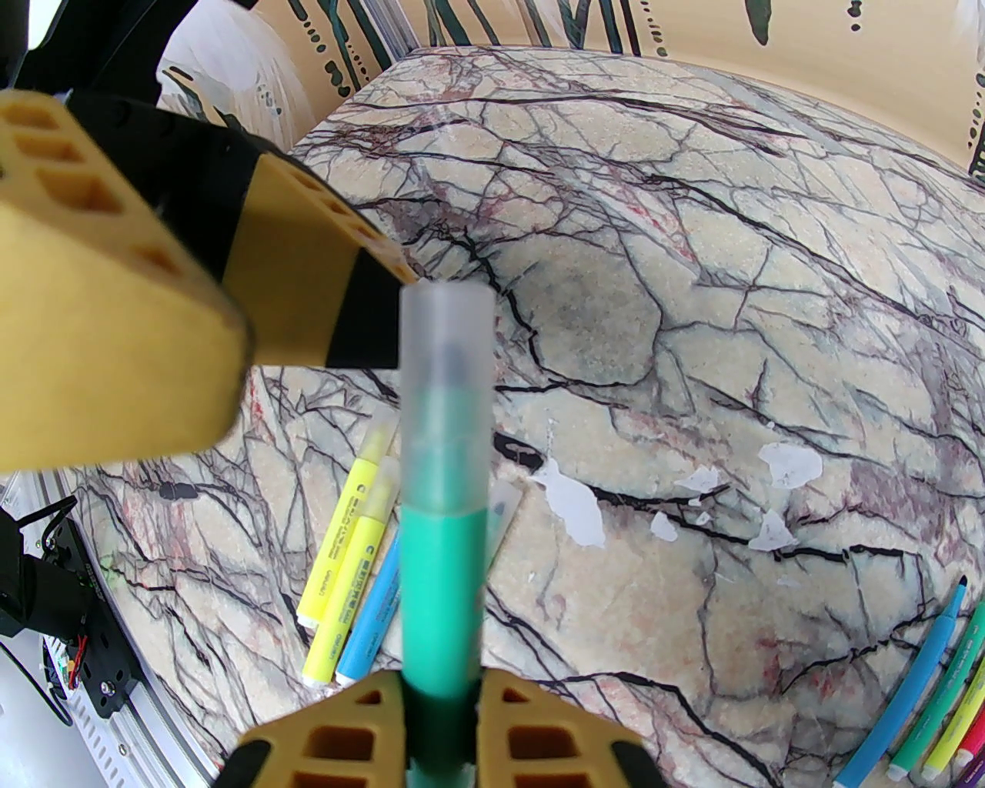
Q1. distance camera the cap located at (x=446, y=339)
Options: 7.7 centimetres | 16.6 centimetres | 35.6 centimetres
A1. 7.7 centimetres

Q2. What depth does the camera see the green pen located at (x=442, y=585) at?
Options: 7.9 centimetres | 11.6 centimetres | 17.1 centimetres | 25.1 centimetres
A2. 7.9 centimetres

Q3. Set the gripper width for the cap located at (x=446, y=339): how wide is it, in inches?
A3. 0.5 inches

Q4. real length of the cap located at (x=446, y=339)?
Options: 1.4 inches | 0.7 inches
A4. 1.4 inches

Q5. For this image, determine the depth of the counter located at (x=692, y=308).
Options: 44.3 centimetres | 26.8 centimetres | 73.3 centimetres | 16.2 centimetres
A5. 26.8 centimetres

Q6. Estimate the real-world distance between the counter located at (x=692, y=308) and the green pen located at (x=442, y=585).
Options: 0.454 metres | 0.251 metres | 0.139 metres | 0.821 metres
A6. 0.251 metres

